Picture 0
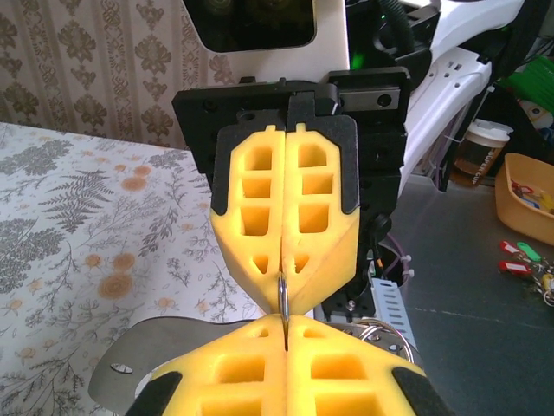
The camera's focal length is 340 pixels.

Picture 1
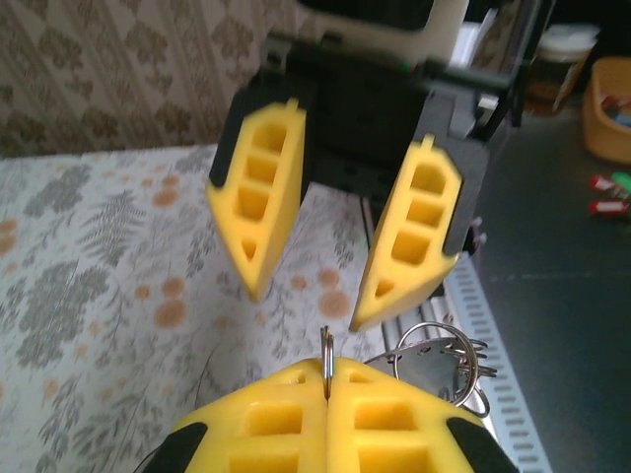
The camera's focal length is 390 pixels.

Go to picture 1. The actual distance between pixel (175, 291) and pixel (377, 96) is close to 42.6 centimetres.
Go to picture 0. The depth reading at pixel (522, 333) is 47.0 centimetres.
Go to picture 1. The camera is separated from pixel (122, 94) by 68.5 centimetres.
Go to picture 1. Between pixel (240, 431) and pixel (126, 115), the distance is 78.4 centimetres.
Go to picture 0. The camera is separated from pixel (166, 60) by 64.4 centimetres.
